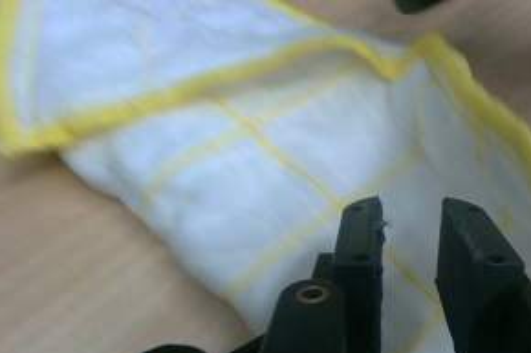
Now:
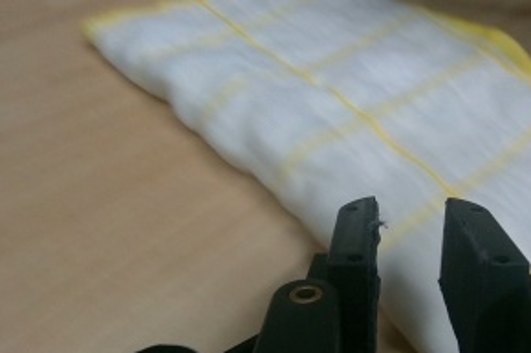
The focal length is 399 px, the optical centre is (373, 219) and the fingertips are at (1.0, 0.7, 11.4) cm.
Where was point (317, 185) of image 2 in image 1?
[183, 209]
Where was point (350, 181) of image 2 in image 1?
[222, 200]
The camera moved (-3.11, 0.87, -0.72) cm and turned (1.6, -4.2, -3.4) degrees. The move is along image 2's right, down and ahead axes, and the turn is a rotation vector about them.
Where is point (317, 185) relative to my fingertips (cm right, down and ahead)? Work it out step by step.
In image 1: (183, 209)
Lens distortion: small
Without the rotation = (183, 209) rotated by (-1.6, 4.2, 3.4) degrees = (218, 210)
Parallax in x = 218 - 317 = -99 px
Pixels from centre = 218 - 373 = -155 px
Depth = (focal length × move right - pixels from centre × move ahead) / parallax = (399 × (-3.11) - (-155) × (-0.72)) / (-99) = (-1240.89 - 111.6) / (-99) = -1352.49 / (-99) = 13.7 cm
Right of the camera = (x - centre x) × depth / focal length = (317 - 373) × 13.7 / 399 = -1.9 cm
Down from the camera = (y - centre y) × depth / focal length = (185 - 219) × 13.7 / 399 = -1.2 cm
From the fingertips = (right, down, depth) - fingertips = (-1.9, -1.2, 13.7) - (1.0, 0.7, 11.4) = (-2.9, -1.9, 2.3) cm
If I closed now, would that point be between the fingertips? no
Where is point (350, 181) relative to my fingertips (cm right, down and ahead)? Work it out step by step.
In image 1: (222, 200)
Lens distortion: small
Without the rotation = (222, 200) rotated by (-1.6, 4.2, 3.4) degrees = (256, 204)
Parallax in x = 256 - 350 = -94 px
Pixels from centre = 256 - 373 = -117 px
Depth = (focal length × move right - pixels from centre × move ahead) / parallax = (399 × (-3.11) - (-117) × (-0.72)) / (-94) = (-1240.89 - 84.24) / (-94) = -1325.13 / (-94) = 14.1 cm
Right of the camera = (x - centre x) × depth / focal length = (350 - 373) × 14.1 / 399 = -0.8 cm
Down from the camera = (y - centre y) × depth / focal length = (181 - 219) × 14.1 / 399 = -1.3 cm
From the fingertips = (right, down, depth) - fingertips = (-0.8, -1.3, 14.1) - (1.0, 0.7, 11.4) = (-1.8, -2.0, 2.7) cm
If I closed now, would that point be between the fingertips? no
